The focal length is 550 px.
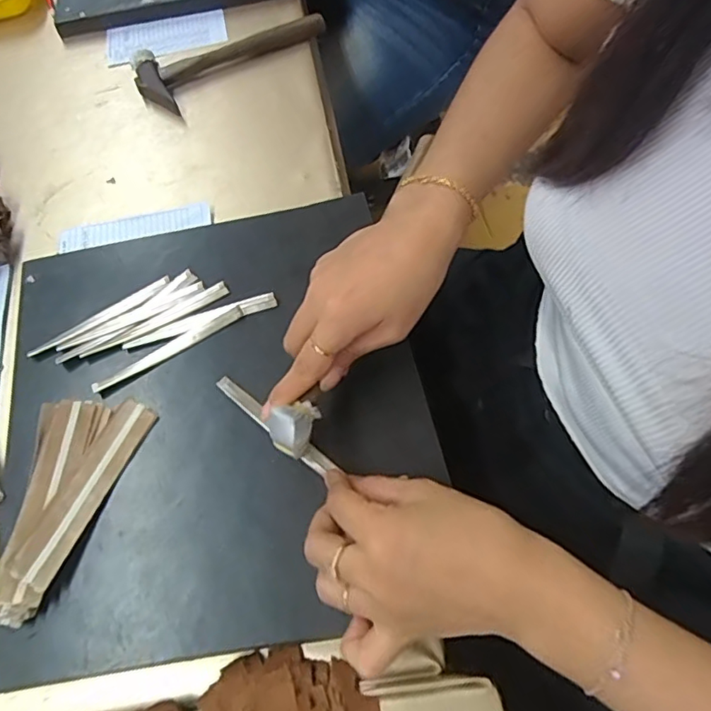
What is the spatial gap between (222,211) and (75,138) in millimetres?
198

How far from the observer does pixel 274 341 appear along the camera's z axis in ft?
1.387

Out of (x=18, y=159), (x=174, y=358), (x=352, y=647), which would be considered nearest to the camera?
(x=352, y=647)

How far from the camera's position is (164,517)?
1.251 feet

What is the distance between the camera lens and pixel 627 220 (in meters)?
0.234

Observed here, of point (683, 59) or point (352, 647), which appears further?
point (352, 647)

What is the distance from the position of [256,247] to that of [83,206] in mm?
191

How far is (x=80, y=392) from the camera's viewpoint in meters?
0.403

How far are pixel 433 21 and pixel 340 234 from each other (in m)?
0.430

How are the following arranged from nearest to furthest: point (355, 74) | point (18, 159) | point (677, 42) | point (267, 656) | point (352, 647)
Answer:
point (677, 42), point (352, 647), point (267, 656), point (18, 159), point (355, 74)

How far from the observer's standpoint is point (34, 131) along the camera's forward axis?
515 millimetres

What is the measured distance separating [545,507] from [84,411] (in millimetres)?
346

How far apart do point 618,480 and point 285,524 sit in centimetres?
20.5

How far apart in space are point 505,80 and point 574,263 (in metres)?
0.174

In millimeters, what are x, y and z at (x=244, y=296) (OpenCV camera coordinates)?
(-90, -49, 425)

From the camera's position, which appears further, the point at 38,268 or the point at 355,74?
the point at 355,74

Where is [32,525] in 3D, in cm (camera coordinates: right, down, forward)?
(-20.9, 10.5, 35.8)

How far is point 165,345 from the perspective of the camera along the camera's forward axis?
415mm

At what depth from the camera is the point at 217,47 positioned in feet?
1.817

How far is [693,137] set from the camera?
0.679 ft

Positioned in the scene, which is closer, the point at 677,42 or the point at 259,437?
the point at 677,42

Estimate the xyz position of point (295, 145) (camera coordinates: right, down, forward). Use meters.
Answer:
(-0.060, -0.209, 0.510)

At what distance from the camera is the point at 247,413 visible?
400mm
